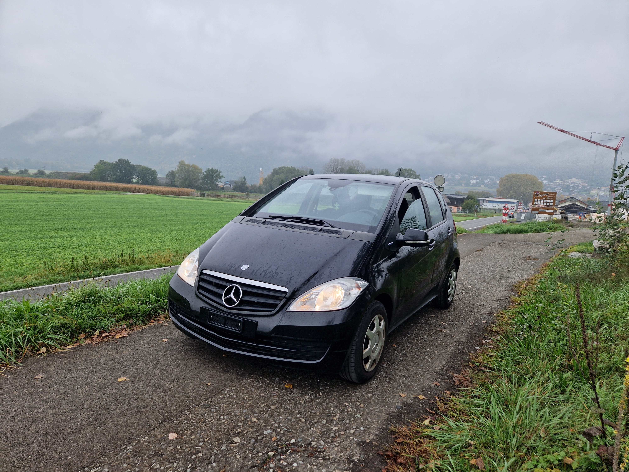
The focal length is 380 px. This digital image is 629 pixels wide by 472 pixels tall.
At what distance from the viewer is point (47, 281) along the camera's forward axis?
6.87 m

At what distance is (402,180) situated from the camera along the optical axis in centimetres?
449

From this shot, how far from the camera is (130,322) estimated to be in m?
4.48

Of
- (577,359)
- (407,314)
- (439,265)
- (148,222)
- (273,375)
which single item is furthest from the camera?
(148,222)

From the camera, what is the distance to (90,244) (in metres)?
13.3

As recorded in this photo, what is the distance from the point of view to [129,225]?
22.0 meters

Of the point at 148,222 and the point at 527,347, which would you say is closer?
the point at 527,347

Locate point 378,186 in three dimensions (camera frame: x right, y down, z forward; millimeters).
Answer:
(717, -547, 4234)

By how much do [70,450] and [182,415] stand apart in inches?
26.5

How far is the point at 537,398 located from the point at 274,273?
2145mm

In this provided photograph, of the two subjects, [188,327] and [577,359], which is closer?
[577,359]

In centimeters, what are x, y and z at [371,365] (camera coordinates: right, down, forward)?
(49, 111, 326)

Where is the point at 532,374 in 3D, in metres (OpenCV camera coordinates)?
(1.84, 1.17, 3.21)

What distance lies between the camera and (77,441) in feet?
7.88

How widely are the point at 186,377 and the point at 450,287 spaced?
4.00 meters

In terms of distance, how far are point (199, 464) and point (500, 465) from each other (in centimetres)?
173

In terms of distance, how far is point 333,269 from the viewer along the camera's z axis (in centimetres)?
309

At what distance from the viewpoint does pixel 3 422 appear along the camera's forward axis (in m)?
2.58

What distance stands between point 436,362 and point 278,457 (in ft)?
6.72

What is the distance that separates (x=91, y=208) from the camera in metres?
32.8

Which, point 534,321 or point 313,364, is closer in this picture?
point 313,364

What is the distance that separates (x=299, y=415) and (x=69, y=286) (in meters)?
3.81

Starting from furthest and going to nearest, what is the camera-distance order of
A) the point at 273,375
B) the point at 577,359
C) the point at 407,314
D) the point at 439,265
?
the point at 439,265 > the point at 407,314 > the point at 273,375 > the point at 577,359
